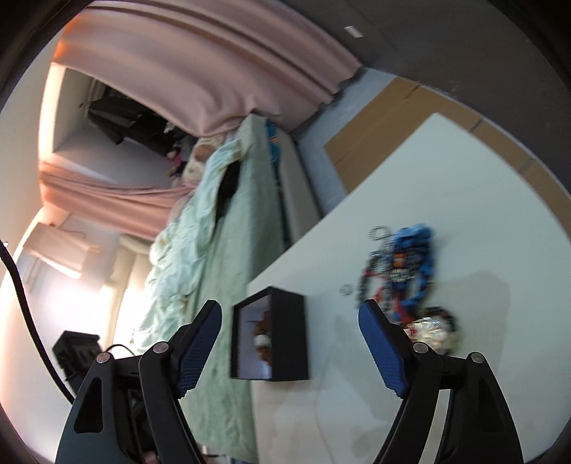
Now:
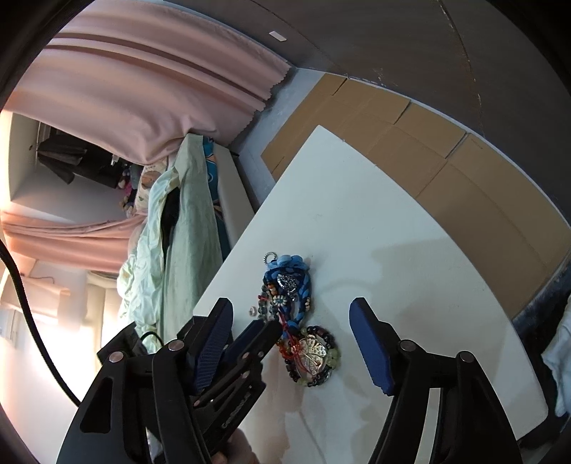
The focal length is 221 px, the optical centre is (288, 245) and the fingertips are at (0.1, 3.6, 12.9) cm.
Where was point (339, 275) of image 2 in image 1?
[467, 255]
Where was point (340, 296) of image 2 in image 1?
[467, 276]
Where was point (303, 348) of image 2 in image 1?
[416, 332]
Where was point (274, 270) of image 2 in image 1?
[408, 238]
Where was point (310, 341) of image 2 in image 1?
[426, 323]
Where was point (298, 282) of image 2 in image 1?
[421, 258]
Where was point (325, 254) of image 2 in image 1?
[452, 233]
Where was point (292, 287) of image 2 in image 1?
[412, 263]
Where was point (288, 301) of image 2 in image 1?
[407, 278]
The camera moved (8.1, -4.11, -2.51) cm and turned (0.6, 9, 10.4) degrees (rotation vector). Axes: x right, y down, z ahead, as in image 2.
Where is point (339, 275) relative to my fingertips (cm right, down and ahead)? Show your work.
Same point in image 1: (467, 255)
Lens distortion: too large to triangulate
Depth ≈ 18.4 cm
Right of the camera ≈ 4.4 cm
Down from the camera ≈ 2.5 cm
Offset = (right, down, depth) − fingertips = (4.4, 2.5, 18.4) − (0.1, 3.6, 12.9) = (4.3, -1.1, 5.5) cm
Between the fingers? no
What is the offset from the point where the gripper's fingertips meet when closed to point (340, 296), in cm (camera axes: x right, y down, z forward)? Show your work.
Same point in image 1: (467, 276)
Lens distortion: too large to triangulate
Depth ≈ 18.0 cm
Right of the camera ≈ 4.4 cm
Down from the camera ≈ 4.3 cm
Offset = (right, down, depth) − fingertips = (4.4, 4.3, 18.0) − (0.1, 3.6, 12.9) = (4.3, 0.7, 5.1) cm
Between the fingers? no
